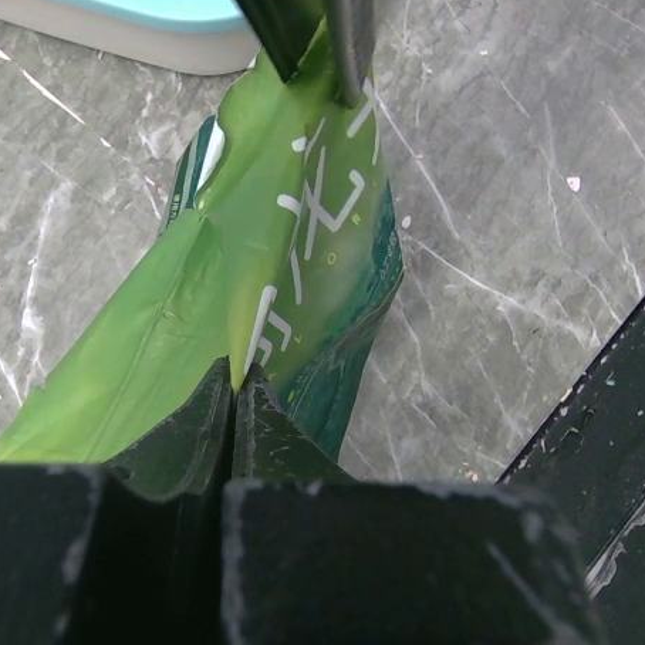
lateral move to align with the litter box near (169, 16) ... left 42 millimeters
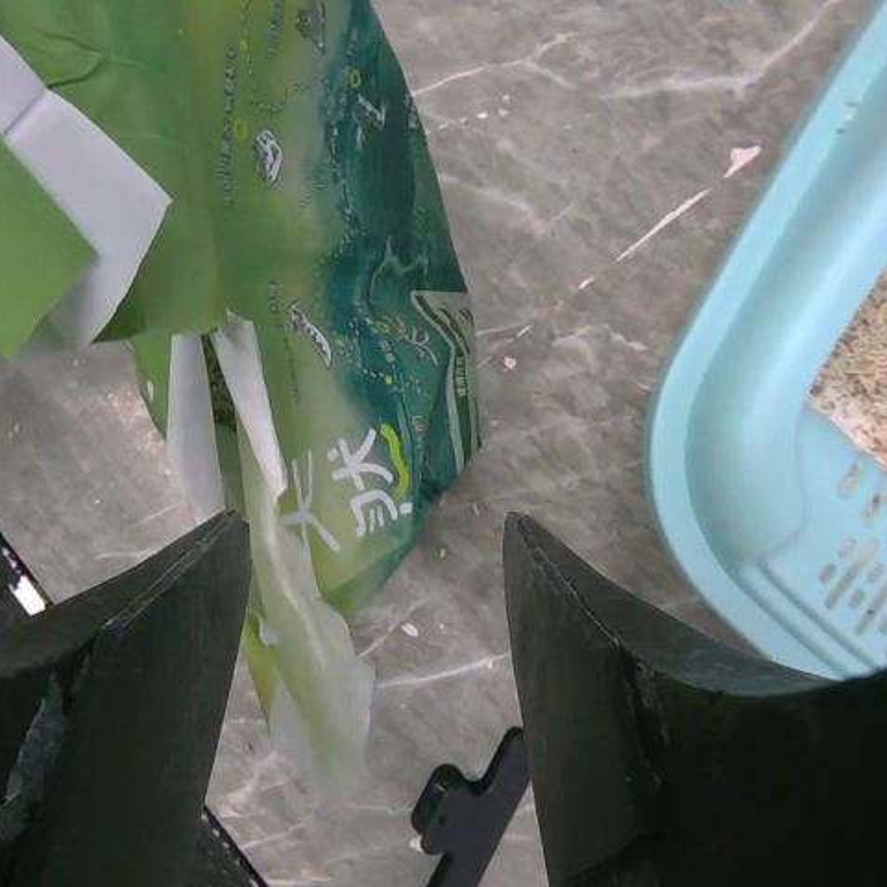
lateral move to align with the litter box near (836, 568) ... right 162 millimeters
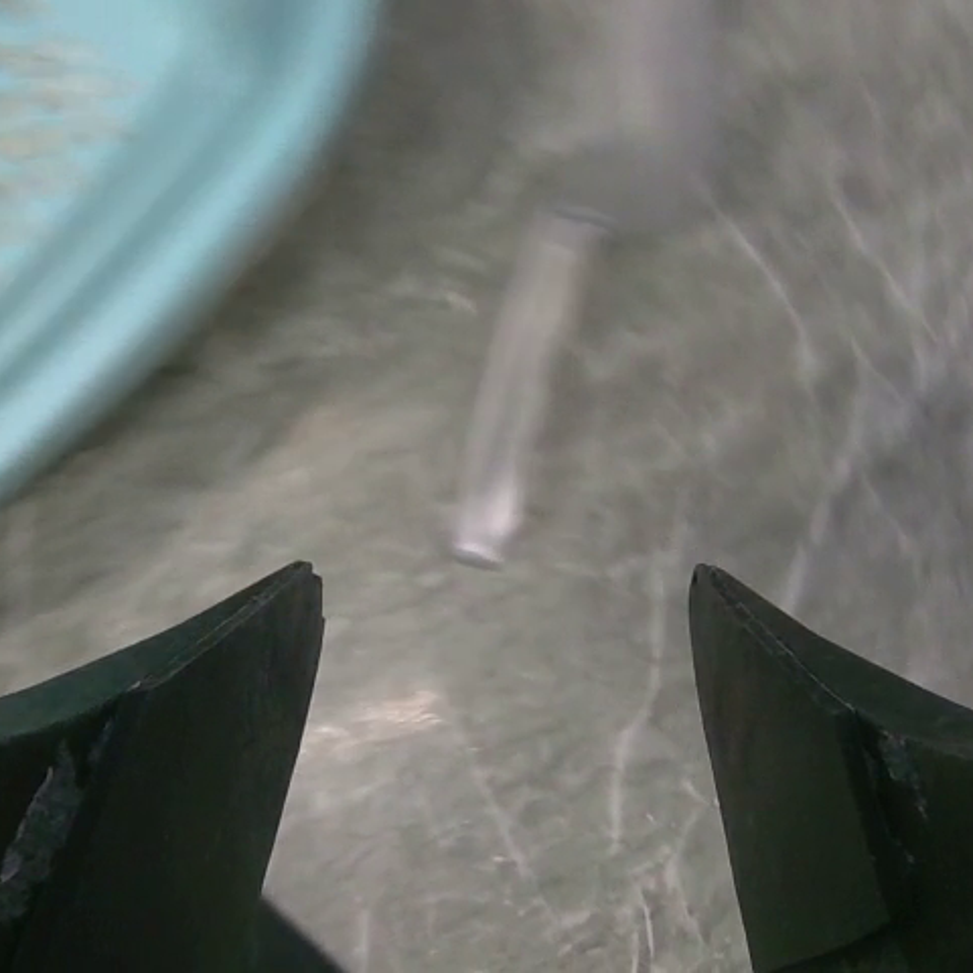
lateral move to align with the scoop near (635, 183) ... right 39 millimeters
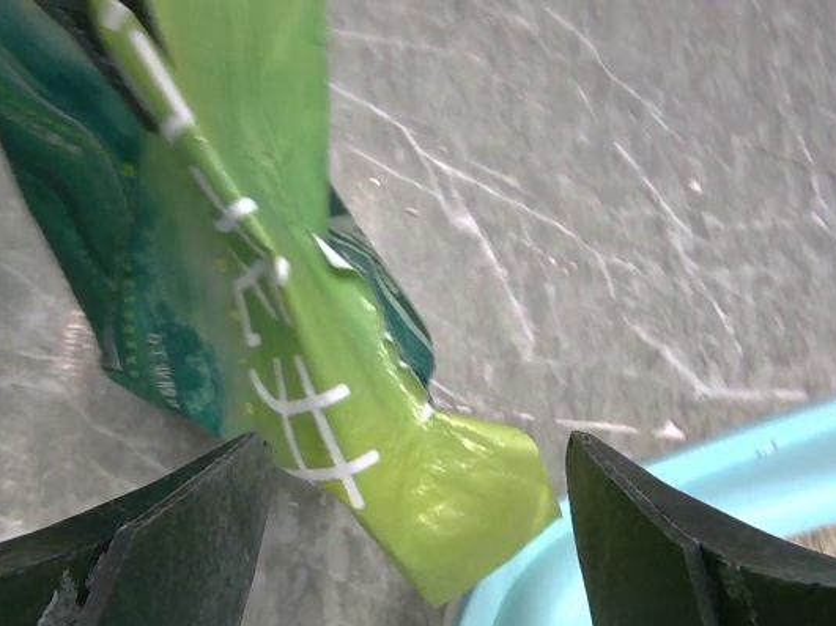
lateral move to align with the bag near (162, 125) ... left 57 millimeters
